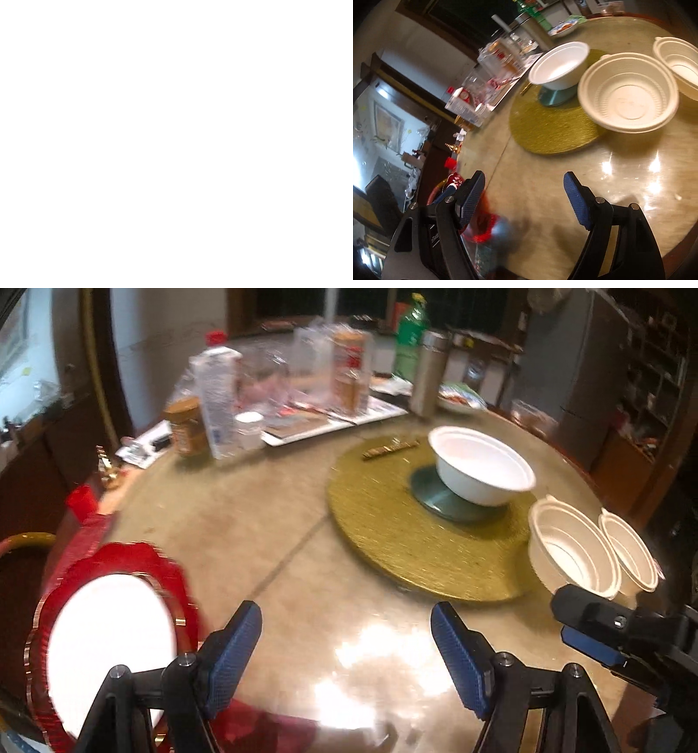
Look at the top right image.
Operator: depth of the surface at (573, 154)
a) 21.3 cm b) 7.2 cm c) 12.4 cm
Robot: a
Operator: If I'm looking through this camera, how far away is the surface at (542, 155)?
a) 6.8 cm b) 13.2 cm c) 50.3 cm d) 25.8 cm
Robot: d
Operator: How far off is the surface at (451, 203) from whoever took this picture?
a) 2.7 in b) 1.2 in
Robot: a
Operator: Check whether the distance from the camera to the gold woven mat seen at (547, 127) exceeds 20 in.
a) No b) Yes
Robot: a
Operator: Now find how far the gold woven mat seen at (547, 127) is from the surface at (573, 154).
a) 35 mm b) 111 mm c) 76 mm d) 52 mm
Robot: c
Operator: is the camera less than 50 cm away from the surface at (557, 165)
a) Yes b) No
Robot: a
